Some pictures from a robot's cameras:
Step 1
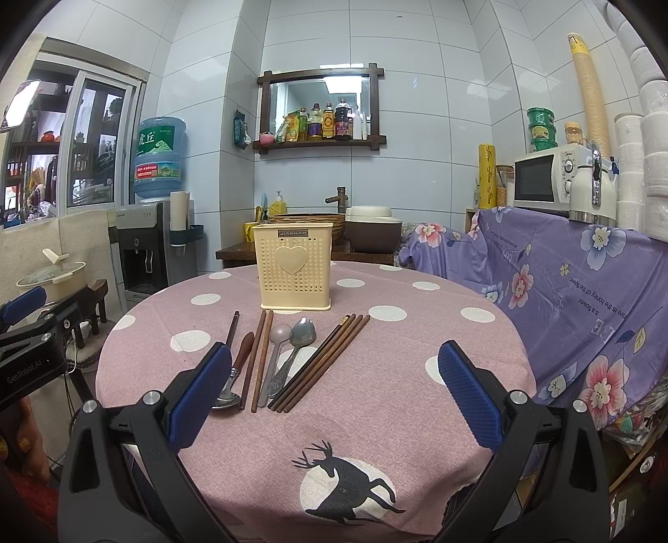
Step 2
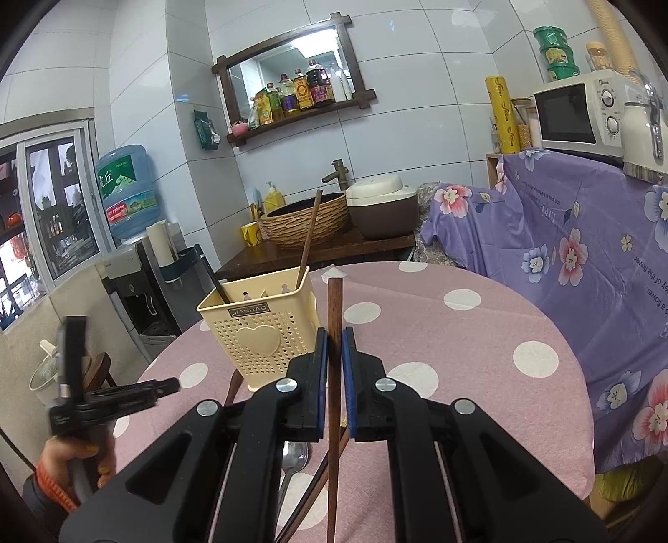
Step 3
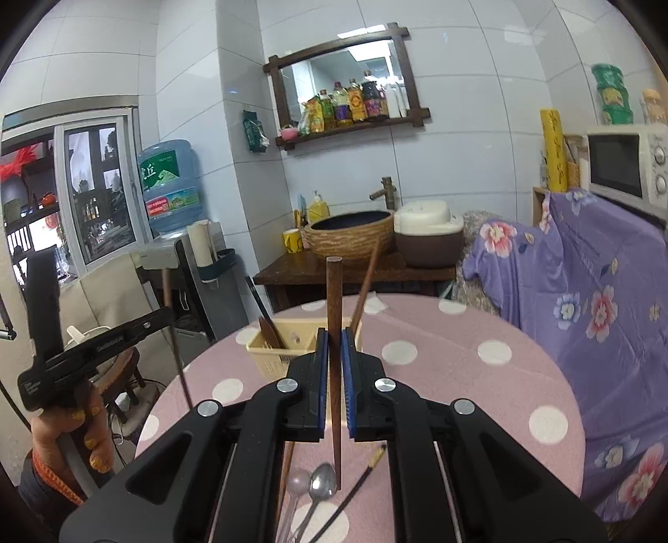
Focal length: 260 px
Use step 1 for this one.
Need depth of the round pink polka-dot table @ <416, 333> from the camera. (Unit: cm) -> 37.4 centimeters
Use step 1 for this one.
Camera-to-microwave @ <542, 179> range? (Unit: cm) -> 72.1 centimeters
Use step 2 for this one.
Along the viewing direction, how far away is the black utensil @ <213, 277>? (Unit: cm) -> 33.0 centimeters
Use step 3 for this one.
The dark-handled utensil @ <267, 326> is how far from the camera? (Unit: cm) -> 34.4 centimeters
